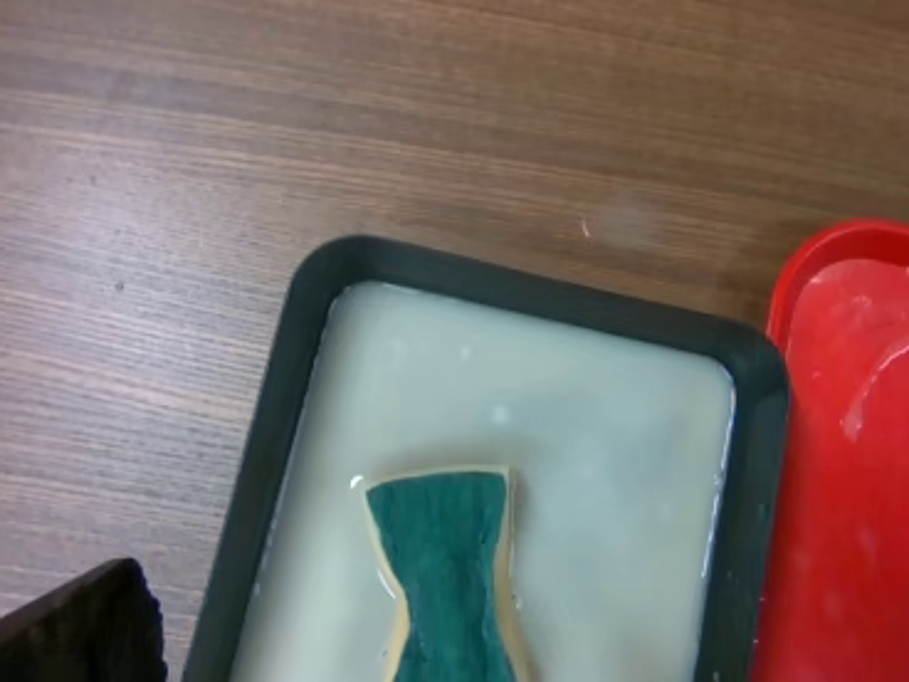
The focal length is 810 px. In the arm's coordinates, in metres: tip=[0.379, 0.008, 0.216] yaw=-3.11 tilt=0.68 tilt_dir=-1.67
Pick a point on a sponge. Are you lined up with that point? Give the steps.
Sponge: pixel (455, 678)
Spot straight below the gripper: (499, 528)
Gap right in the picture ~ -0.014 m
Gap up in the picture ~ -0.051 m
Picture right, in the arm's axes = (cos(yaw), sin(yaw)) = (cos(-3.11), sin(-3.11)) = (-1.000, -0.032)
Picture up, in the arm's axes = (-sin(yaw), cos(yaw)) = (0.032, -1.000)
Move = gap right * picture right + gap up * picture up = -0.014 * (-1.000, -0.032) + (-0.051) * (0.032, -1.000) = (0.012, 0.051) m
New position = tip + move = (0.379, 0.008) + (0.012, 0.051) = (0.391, 0.059) m
Length of the move = sqrt(0.012**2 + 0.051**2) = 0.052 m
Lined up (within 0.02 m)? 0.052 >= 0.02, so no
